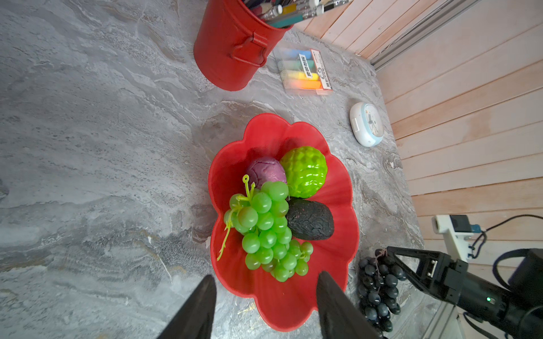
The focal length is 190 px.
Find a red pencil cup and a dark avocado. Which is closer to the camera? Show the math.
Red pencil cup: pixel (236, 40), depth ≈ 21.5 cm
Dark avocado: pixel (310, 219), depth ≈ 25.7 cm
Comparison: 21.5 < 25.7
Closer: red pencil cup
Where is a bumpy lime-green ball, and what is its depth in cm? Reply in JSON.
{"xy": [302, 161], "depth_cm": 25.3}
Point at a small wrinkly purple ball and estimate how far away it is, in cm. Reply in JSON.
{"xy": [264, 170], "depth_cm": 23.3}
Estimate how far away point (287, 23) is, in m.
0.20
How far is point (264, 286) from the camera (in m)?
0.23
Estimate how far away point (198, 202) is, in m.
0.23
